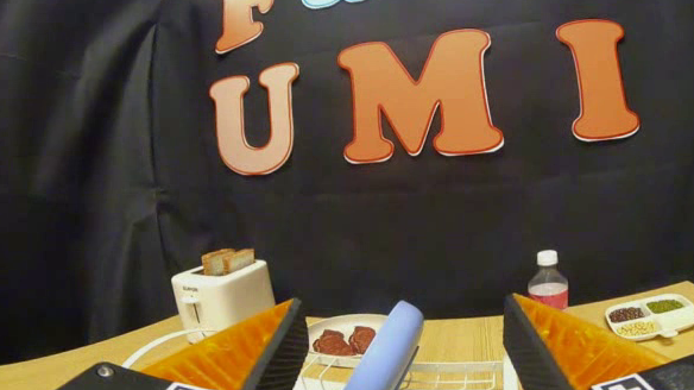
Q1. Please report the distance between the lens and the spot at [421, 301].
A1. It's roughly 82.3 cm from the lens.

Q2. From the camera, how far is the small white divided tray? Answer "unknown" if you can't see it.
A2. Estimated at 45.8 cm.

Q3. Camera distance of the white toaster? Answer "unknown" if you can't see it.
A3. Its depth is about 60.0 cm.

